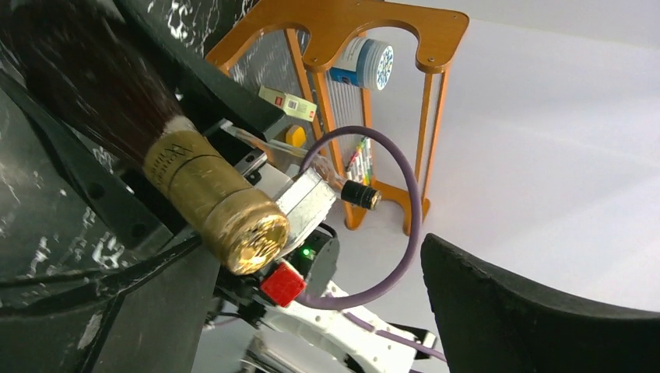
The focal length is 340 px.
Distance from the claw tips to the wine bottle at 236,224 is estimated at 4.2 centimetres.
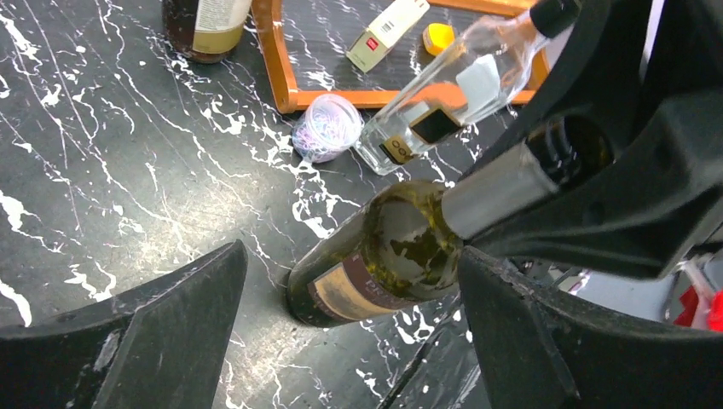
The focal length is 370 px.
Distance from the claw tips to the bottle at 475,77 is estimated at 20.8 centimetres.
